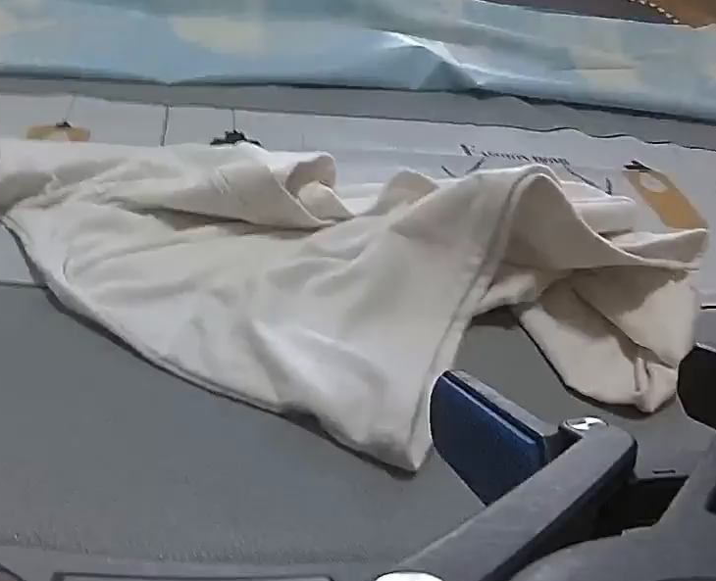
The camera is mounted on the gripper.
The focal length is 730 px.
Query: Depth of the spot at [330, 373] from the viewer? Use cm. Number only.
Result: 42.0
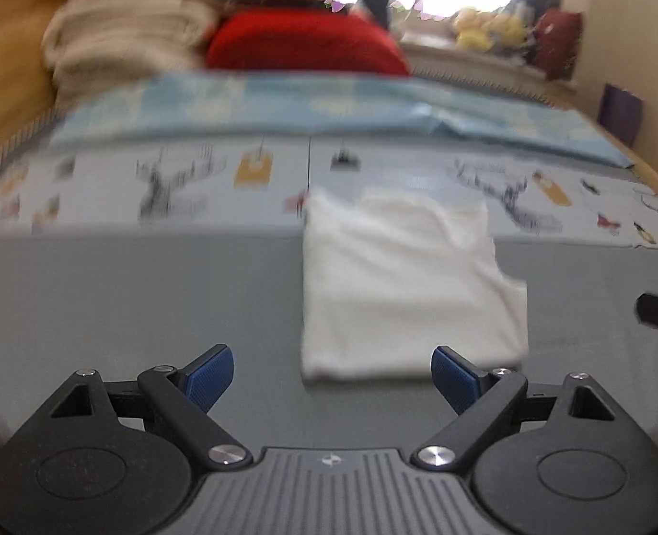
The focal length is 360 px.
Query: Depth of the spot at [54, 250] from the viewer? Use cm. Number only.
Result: 43.6
